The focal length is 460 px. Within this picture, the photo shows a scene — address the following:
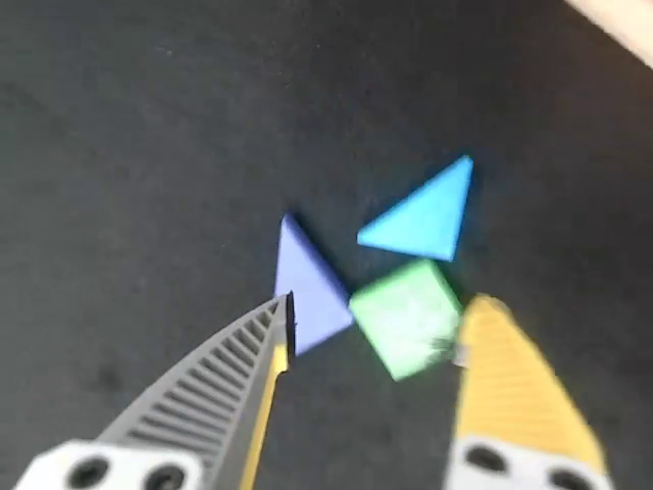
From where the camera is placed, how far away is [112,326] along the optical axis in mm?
222

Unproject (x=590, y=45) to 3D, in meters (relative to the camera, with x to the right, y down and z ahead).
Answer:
(0.080, -0.056, 0.135)

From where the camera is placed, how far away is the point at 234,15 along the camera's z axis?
0.165 meters

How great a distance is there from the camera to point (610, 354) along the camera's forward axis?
0.156m

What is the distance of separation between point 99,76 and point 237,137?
64 mm

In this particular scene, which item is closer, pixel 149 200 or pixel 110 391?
pixel 149 200

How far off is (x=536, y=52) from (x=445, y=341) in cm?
9.6

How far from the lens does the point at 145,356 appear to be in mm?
221

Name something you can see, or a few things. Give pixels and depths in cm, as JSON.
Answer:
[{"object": "green square", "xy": [407, 320], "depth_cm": 16.3}, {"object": "blue triangle", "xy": [423, 216], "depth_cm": 15.7}, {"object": "purple triangle", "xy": [308, 289], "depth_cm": 17.8}]

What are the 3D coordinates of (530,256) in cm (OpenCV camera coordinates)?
(7.1, 0.6, 15.5)

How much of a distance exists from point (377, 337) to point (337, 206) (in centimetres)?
5.0

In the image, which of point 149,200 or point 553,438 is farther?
point 149,200

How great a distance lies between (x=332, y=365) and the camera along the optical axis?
18.9 centimetres

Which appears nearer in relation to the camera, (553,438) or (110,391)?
(553,438)

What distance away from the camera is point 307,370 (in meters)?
0.193

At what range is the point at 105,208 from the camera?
0.673 feet

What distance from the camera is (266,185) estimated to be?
178mm

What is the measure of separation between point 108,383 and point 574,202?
22.0cm
